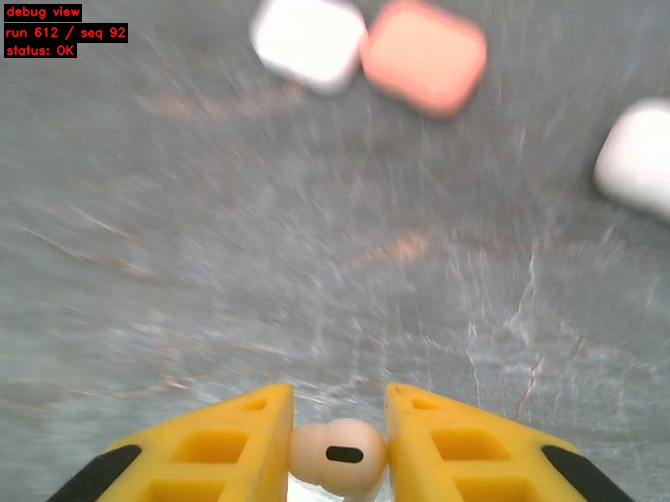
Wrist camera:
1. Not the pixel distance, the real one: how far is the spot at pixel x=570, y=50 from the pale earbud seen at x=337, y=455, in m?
0.227m
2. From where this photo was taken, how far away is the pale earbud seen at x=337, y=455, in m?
0.085m
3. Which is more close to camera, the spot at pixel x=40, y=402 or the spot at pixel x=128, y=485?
the spot at pixel x=128, y=485
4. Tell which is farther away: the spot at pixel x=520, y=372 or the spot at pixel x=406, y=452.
the spot at pixel x=520, y=372
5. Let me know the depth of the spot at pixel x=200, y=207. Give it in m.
0.236m
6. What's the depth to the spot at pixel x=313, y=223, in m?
0.223m
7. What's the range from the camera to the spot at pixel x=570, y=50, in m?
0.210m
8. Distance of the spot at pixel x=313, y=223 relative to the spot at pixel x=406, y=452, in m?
0.164m
